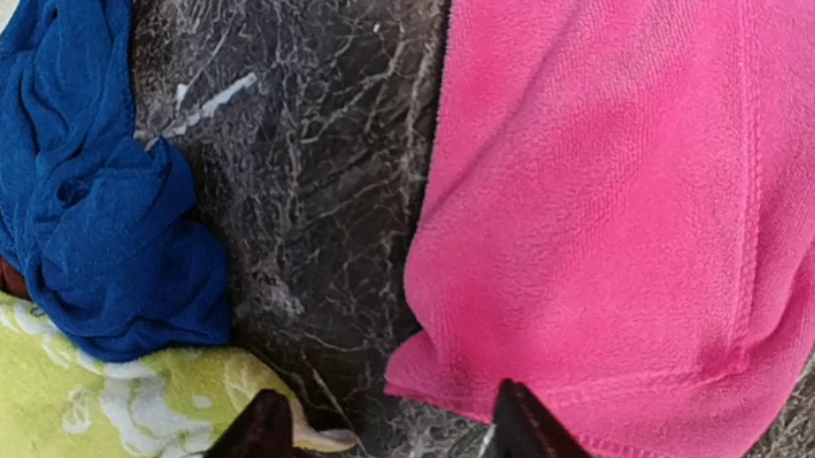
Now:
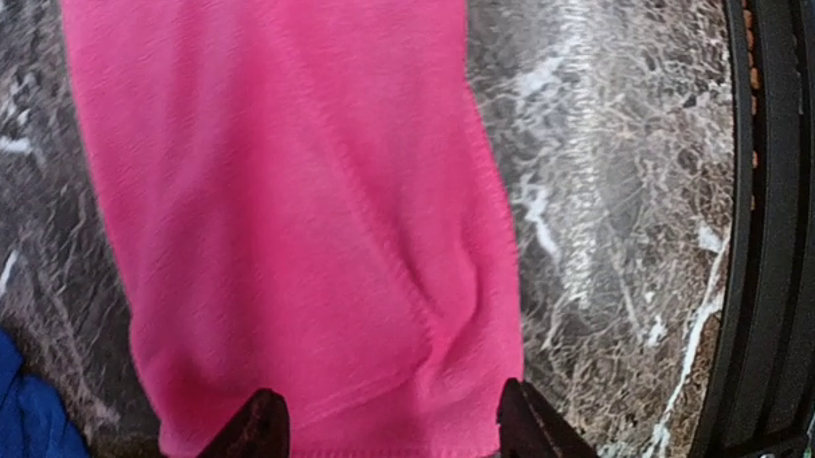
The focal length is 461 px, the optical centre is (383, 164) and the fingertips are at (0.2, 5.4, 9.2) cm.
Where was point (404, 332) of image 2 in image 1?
[720, 333]
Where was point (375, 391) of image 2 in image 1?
[668, 384]
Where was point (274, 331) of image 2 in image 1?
[602, 288]
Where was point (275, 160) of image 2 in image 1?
[693, 111]
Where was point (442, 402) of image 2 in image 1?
[698, 412]
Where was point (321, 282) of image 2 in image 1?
[675, 253]
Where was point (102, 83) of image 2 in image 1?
out of view
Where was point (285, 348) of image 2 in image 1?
[602, 310]
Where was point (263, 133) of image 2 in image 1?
[693, 78]
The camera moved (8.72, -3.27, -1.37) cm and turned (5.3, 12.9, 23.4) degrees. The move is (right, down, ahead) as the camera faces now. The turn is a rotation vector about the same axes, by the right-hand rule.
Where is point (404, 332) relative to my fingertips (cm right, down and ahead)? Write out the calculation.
Same point in image 1: (720, 333)
Lens distortion: too large to triangulate
Depth ≈ 14.6 cm
Right of the camera ≈ 0.7 cm
Down from the camera ≈ 5.6 cm
From the fingertips = (right, down, depth) − fingertips = (0.7, 5.6, 14.6) − (0.2, 5.4, 9.2) = (0.5, 0.2, 5.4) cm
Between the fingers? no
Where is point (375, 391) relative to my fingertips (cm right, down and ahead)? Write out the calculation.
Same point in image 1: (668, 384)
Lens distortion: too large to triangulate
Depth ≈ 14.8 cm
Right of the camera ≈ -0.3 cm
Down from the camera ≈ 8.0 cm
From the fingertips = (right, down, depth) − fingertips = (-0.3, 8.0, 14.8) − (0.2, 5.4, 9.2) = (-0.5, 2.6, 5.6) cm
Between the fingers? no
